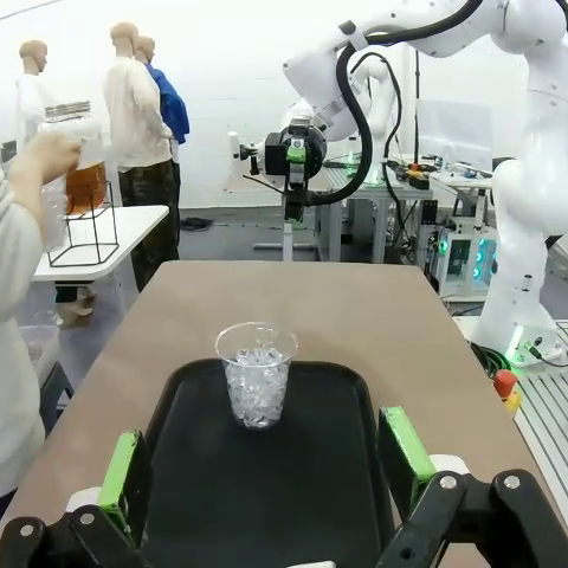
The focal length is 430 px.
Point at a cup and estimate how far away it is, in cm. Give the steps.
Pixel: (257, 352)
Endpoints: (238, 422), (262, 323)
Size in pixels = sqrt((262 - 238)^2 + (422 - 323)^2) = 102 px
Physical size ≈ 12.2 cm
Depth = focal length * physical size / size in pixels = 430 * 12.2 / 102 = 51.4 cm
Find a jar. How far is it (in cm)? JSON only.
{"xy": [70, 118], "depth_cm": 82.2}
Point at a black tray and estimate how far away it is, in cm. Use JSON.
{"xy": [291, 494], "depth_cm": 41.3}
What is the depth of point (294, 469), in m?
0.443
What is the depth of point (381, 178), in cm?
236.0
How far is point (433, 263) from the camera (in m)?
2.599
